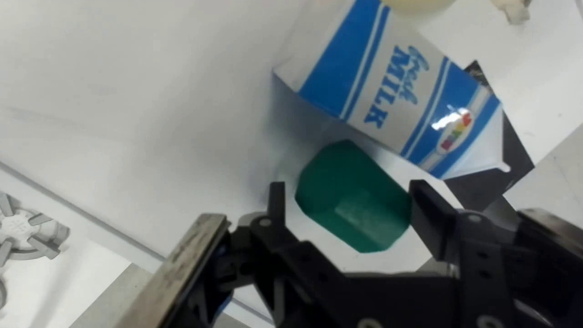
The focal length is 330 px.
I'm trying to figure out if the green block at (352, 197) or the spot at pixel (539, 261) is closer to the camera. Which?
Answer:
The spot at pixel (539, 261) is nearer.
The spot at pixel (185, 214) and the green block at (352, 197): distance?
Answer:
My estimate is 8.2 centimeters.
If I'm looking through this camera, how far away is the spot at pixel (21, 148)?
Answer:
The camera is 13.5 centimeters from the spot at pixel (21, 148).
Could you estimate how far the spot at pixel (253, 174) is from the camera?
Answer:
Roughly 16.5 centimeters.
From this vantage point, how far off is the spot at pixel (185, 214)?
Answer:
The depth is 16.5 centimeters.
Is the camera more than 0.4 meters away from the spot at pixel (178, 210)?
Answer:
No
